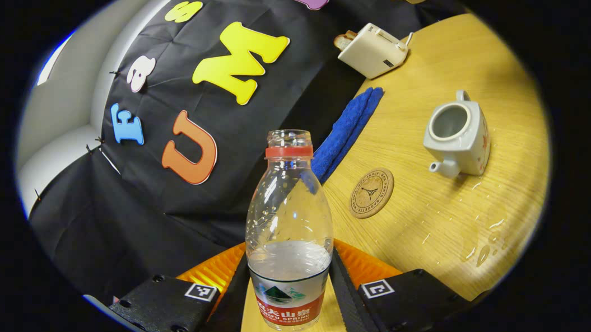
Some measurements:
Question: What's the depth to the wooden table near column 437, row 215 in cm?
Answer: around 13.7 cm

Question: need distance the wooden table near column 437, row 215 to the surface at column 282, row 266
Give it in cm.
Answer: around 16.5 cm

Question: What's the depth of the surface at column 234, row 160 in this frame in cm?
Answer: around 61.2 cm

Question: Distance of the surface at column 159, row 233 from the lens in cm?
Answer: around 57.6 cm

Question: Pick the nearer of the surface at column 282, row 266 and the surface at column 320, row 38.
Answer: the surface at column 282, row 266

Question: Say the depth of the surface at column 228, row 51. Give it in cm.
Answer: around 48.3 cm

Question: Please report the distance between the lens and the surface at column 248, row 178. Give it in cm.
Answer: around 63.7 cm

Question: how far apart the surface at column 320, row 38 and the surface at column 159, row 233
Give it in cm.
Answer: around 110.7 cm

